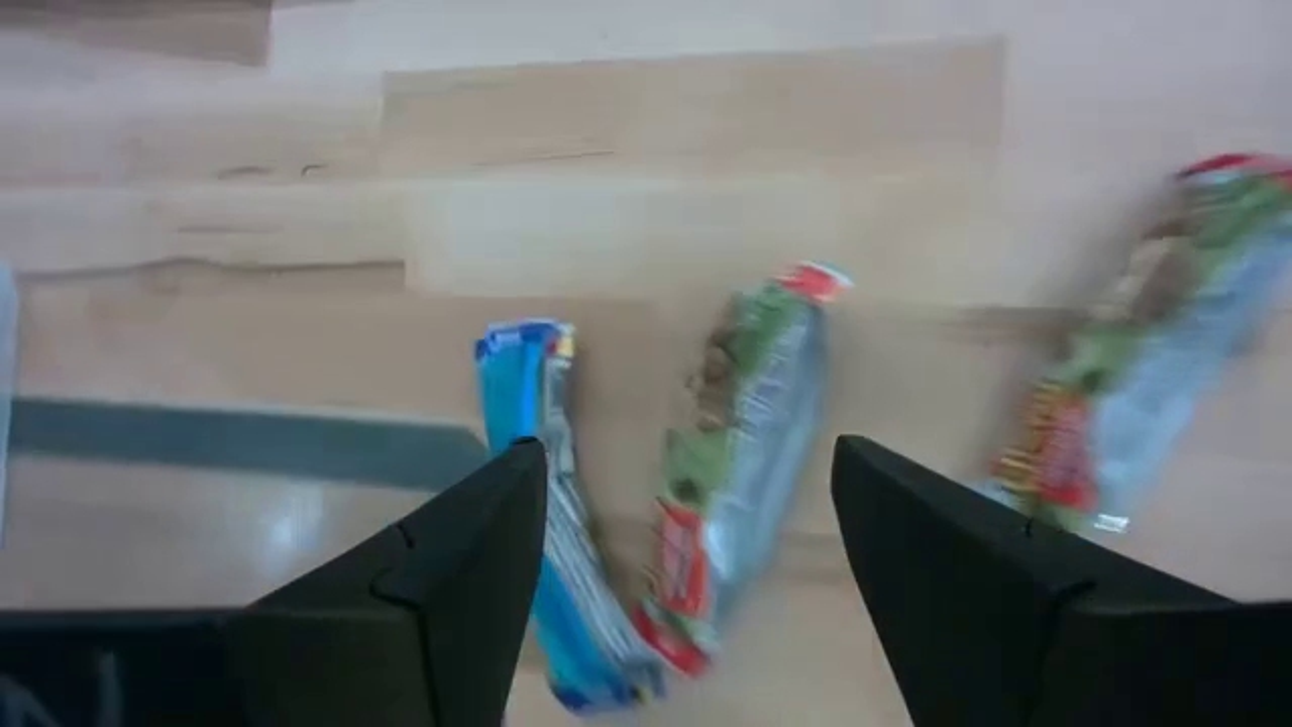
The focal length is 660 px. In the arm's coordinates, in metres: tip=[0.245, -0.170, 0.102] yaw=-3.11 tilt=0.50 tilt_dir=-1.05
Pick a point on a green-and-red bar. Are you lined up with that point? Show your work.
Green-and-red bar: pixel (735, 475)
Spot straight below the gripper: (754, 442)
Error right in the picture ≈ -0.005 m
Error up in the picture ≈ -0.010 m
Picture right, in the arm's axes = (cos(yaw), sin(yaw)) = (cos(-3.11), sin(-3.11)) = (-1.000, -0.032)
Picture up, in the arm's axes = (-sin(yaw), cos(yaw)) = (0.032, -1.000)
Move = error right × picture right + error up × picture up = -0.005 × (-1.000, -0.032) + (-0.010) × (0.032, -1.000) = (0.005, 0.010) m
New position = tip + move = (0.245, -0.170) + (0.005, 0.010) = (0.250, -0.160) m
Length of the move = √(0.005² + 0.010²) = 0.011 m
Lined up (within 0.02 m)? 0.011 < 0.02, so yes
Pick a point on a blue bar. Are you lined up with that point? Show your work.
Blue bar: pixel (572, 564)
Spot straight below the gripper: (754, 442)
Error right in the picture ≈ -0.055 m
Error up in the picture ≈ -0.038 m
Picture right, in the arm's axes = (cos(yaw), sin(yaw)) = (cos(-3.11), sin(-3.11)) = (-1.000, -0.032)
Picture up, in the arm's axes = (-sin(yaw), cos(yaw)) = (0.032, -1.000)
Move = error right × picture right + error up × picture up = -0.055 × (-1.000, -0.032) + (-0.038) × (0.032, -1.000) = (0.054, 0.040) m
New position = tip + move = (0.245, -0.170) + (0.054, 0.040) = (0.299, -0.130) m
Length of the move = √(0.054² + 0.040²) = 0.067 m
Lined up (within 0.02 m)? 0.067 ≥ 0.02, so no
